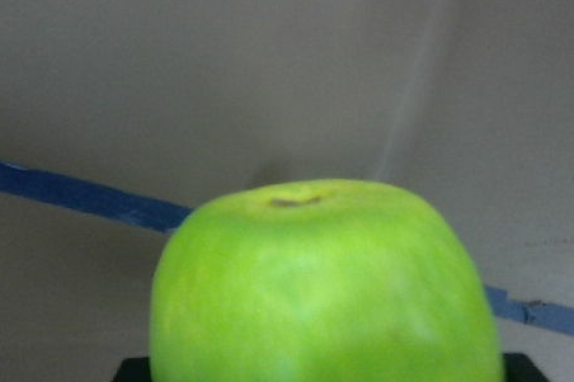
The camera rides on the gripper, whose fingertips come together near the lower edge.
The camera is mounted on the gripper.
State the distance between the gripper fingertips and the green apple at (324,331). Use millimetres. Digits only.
33

